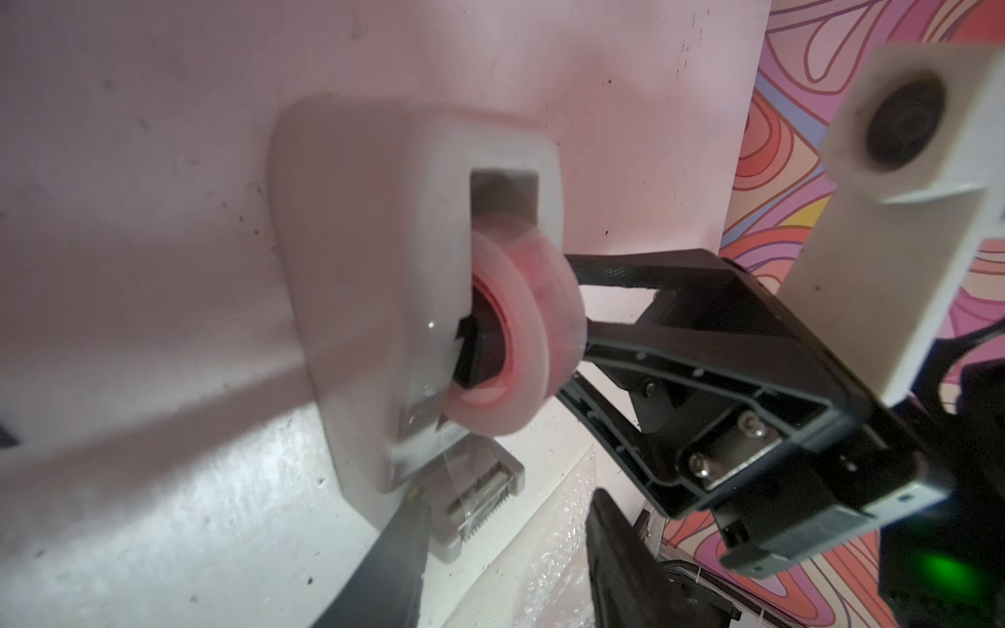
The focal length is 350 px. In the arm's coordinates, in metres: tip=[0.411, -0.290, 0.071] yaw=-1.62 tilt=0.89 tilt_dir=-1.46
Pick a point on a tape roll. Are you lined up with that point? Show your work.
Tape roll: at (521, 271)
Spot straight below the gripper: (451, 469)
Gap right in the picture: about 0.001 m
Gap up in the picture: about 0.062 m
Picture right, in the arm's axes = (cos(yaw), sin(yaw)) = (cos(-1.62), sin(-1.62)) = (-0.049, -0.999)
Picture up, in the arm's axes = (-sin(yaw), cos(yaw)) = (0.999, -0.049)
Move = gap right * picture right + gap up * picture up = 0.001 * (-0.049, -0.999) + 0.062 * (0.999, -0.049) = (0.062, -0.004) m
New position = tip + move = (0.411, -0.290) + (0.062, -0.004) = (0.473, -0.294) m
Distance to move = sqrt(0.062^2 + (-0.004)^2) = 0.062 m
Lined up (within 0.02 m)? 0.062 >= 0.02, so no
